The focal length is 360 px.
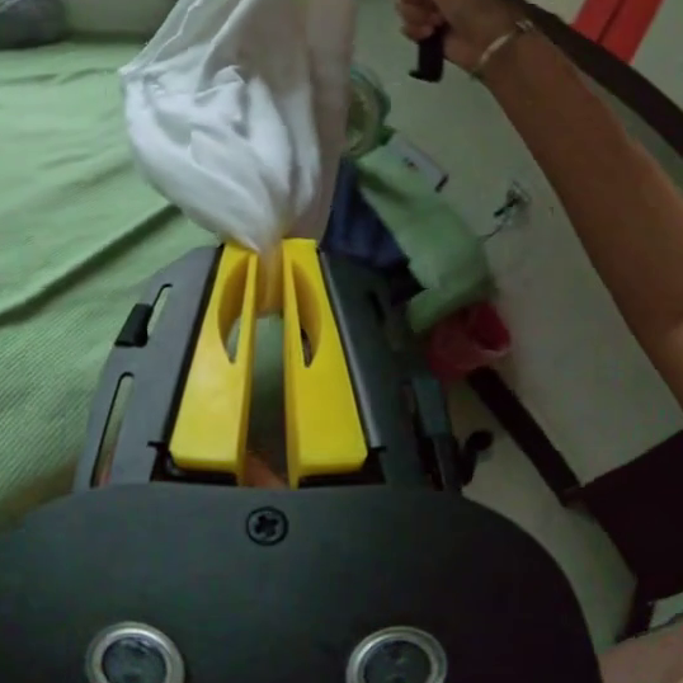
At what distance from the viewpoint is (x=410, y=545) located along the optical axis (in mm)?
56

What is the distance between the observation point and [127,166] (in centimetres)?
61.7

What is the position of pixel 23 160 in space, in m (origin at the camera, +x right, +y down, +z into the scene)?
(-0.661, -0.346, 0.481)

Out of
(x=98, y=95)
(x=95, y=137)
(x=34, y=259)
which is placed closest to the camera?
(x=34, y=259)

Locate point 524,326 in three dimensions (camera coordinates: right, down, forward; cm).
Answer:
(73.3, -2.8, 136.3)

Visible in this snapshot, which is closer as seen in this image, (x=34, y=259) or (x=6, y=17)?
(x=34, y=259)

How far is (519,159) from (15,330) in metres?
1.490

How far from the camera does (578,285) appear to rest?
3.872ft

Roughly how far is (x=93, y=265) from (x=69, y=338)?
0.444 feet

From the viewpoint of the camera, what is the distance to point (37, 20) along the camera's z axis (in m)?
0.630

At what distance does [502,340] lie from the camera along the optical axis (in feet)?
4.451

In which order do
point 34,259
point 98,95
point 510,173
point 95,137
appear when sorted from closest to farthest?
point 34,259 → point 95,137 → point 98,95 → point 510,173

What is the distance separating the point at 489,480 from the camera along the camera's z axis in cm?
137.1

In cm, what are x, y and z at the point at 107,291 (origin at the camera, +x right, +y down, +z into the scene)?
(-36.2, -6.4, 47.6)

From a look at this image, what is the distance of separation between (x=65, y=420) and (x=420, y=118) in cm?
150.9

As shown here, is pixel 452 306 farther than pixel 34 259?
Yes

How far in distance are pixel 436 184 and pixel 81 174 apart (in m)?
1.196

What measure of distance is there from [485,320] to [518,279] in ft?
0.660

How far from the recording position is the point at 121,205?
1.850ft

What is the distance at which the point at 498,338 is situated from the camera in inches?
53.81

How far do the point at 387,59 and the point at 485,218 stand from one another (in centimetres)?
74.6

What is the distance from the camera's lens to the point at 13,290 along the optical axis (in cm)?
38.4

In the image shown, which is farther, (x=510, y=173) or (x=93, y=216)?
(x=510, y=173)
